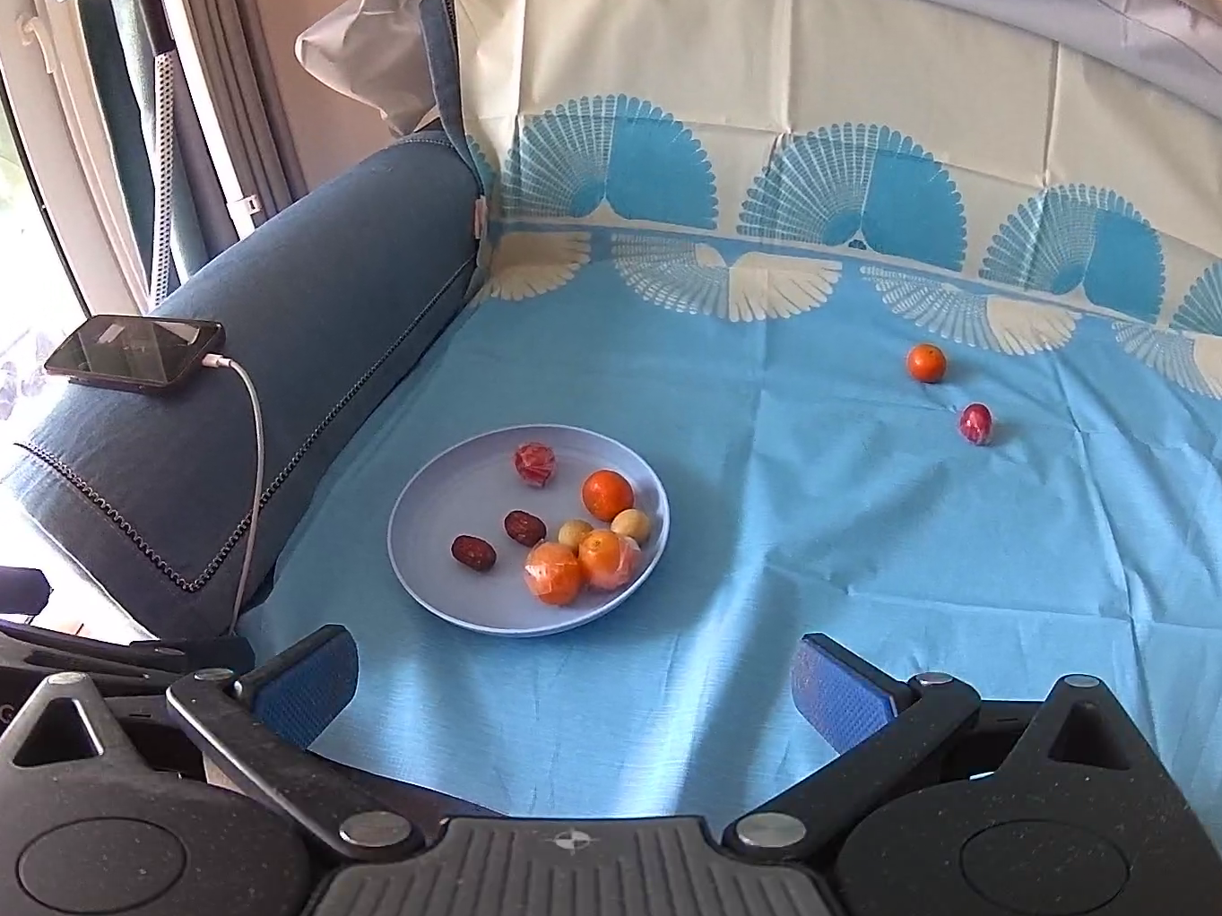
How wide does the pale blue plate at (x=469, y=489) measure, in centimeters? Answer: 19.8 centimeters
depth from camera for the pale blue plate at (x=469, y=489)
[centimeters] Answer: 51.2 centimeters
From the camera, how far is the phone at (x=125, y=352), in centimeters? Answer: 42.3 centimeters
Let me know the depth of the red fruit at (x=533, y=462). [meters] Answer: 0.508 meters
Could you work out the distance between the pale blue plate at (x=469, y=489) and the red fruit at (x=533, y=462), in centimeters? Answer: 5.5 centimeters
